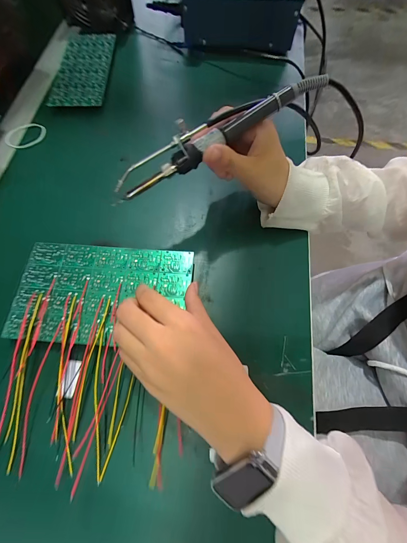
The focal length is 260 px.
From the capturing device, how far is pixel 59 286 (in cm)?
26.2

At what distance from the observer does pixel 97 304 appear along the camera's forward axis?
256 mm

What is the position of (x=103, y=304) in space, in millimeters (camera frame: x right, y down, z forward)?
(-100, 33, 256)

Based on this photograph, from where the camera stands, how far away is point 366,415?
10.72 inches

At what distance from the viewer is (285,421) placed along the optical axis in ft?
0.613

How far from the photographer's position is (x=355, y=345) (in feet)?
1.050

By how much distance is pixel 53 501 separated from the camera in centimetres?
21.2

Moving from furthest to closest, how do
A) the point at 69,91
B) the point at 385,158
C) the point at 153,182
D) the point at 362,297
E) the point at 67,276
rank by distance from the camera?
the point at 385,158 → the point at 69,91 → the point at 362,297 → the point at 67,276 → the point at 153,182

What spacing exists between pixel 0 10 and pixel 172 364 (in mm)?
530

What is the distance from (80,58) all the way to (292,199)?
41.3 centimetres

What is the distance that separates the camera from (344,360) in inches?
13.49

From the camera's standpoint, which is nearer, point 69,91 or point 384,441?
point 384,441

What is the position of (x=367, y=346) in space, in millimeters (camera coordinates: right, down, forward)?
(201, 92, 313)

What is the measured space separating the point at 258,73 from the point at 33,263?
0.419 m

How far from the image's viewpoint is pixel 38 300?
257mm

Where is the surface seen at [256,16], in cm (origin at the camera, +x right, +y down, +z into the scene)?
(8.1, -39.1, 39.2)

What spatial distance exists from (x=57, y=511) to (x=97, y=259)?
218 millimetres

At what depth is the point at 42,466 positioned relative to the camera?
8.83 inches

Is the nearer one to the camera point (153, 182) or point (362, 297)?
point (153, 182)

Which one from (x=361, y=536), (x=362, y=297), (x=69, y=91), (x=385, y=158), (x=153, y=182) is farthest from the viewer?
(x=385, y=158)

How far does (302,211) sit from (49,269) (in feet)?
0.903

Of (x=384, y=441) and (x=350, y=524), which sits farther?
(x=384, y=441)
